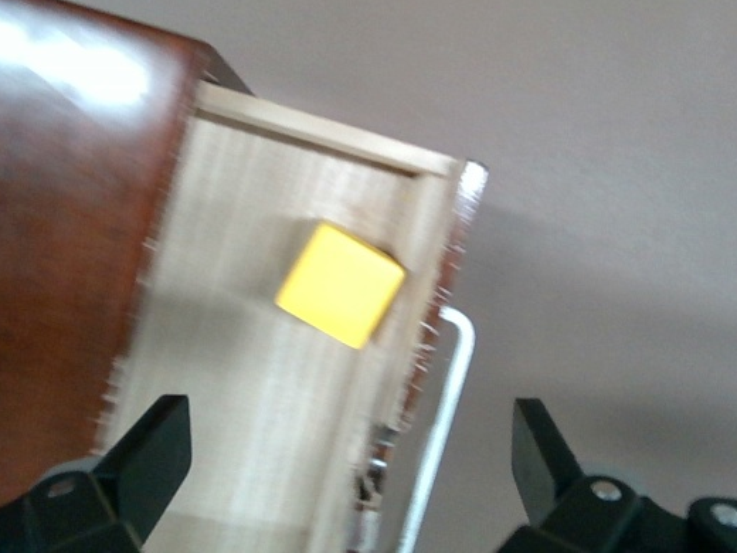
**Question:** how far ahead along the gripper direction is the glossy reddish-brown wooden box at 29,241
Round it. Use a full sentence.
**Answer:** Along where the gripper points, the separation between its tips and the glossy reddish-brown wooden box at 29,241 is 7 cm.

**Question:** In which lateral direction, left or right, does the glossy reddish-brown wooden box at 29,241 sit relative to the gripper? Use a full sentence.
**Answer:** The lateral correction needed for the glossy reddish-brown wooden box at 29,241 is to the left.

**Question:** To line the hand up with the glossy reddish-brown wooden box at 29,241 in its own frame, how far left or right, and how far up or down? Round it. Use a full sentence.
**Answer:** The alignment correction needed for the glossy reddish-brown wooden box at 29,241 in the gripper frame is 14 cm to the left and 5 cm up.

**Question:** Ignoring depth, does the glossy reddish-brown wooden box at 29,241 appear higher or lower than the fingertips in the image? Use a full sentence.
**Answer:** The glossy reddish-brown wooden box at 29,241 is higher in the image.

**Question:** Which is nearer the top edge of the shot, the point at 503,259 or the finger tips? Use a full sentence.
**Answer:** The point at 503,259 is closer to the top edge than the finger tips.

